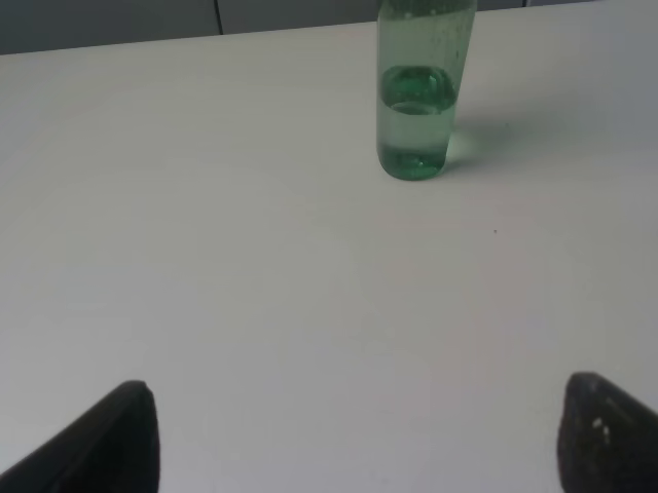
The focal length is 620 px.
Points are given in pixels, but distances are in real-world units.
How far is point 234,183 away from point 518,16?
0.380 metres

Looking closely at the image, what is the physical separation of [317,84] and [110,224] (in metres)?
0.241

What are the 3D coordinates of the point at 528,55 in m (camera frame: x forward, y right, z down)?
(0.633, 0.202, -0.188)

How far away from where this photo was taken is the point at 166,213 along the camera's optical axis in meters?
0.498

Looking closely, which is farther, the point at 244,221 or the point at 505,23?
the point at 505,23

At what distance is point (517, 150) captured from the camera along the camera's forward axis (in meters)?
0.539

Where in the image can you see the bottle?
(416, 103)

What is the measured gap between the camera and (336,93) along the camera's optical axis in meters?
0.597

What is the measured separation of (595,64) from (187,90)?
1.316 ft

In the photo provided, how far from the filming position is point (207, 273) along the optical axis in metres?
0.456

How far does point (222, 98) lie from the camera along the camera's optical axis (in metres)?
0.594

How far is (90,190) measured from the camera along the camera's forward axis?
514 mm

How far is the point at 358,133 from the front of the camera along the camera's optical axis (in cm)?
56.0

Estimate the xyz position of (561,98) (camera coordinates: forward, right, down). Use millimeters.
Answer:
(587, 218, -135)

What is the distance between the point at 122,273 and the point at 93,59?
0.938 ft

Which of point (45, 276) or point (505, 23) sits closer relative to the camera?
point (45, 276)

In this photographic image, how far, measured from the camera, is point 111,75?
0.616m
